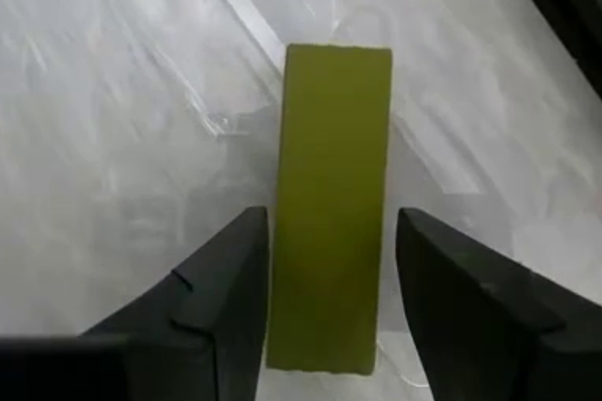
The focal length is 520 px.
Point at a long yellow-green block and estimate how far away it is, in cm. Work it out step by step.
Location: (334, 116)
Edge pixels: (320, 369), (338, 48)
Size in pixels = sqrt((338 - 320)**2 + (369 - 48)**2) = 322 px
Actual size ~ 6.9 cm
Distance from the camera = focal length * actual size / size in pixels = 520 * 6.9 / 322 = 11.1 cm
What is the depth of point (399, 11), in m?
0.137
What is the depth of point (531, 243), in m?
0.136
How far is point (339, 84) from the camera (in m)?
0.113
